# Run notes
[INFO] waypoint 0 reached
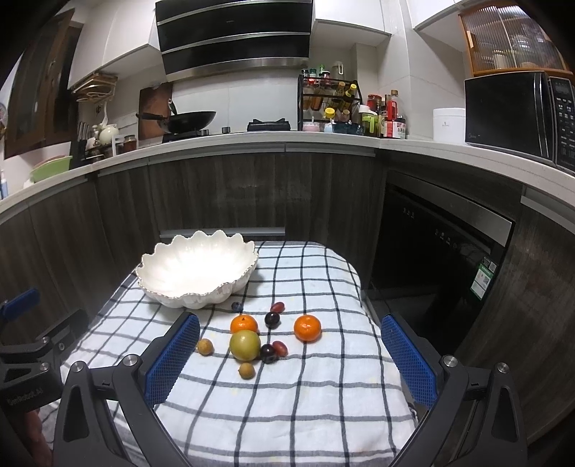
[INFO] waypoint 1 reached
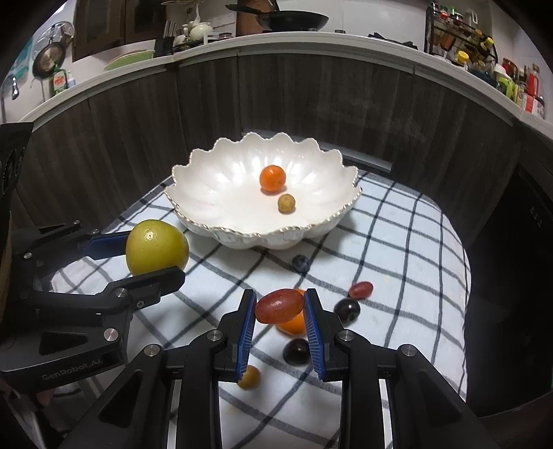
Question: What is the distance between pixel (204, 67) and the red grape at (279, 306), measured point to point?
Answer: 940 millimetres.

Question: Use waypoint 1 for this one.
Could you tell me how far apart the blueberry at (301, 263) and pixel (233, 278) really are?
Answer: 81 millimetres.

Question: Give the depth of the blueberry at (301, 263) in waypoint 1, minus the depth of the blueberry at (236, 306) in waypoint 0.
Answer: -154 millimetres.

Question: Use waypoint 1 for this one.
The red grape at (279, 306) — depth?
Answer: 110 millimetres.

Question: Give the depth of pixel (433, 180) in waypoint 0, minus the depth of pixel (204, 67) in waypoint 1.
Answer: -131 millimetres.

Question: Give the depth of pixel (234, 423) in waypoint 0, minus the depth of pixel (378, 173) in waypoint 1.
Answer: -427 millimetres.

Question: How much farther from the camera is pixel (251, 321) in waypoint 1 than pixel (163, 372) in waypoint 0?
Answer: 35 millimetres.

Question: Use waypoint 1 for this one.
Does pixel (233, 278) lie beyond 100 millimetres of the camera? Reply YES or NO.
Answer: YES.

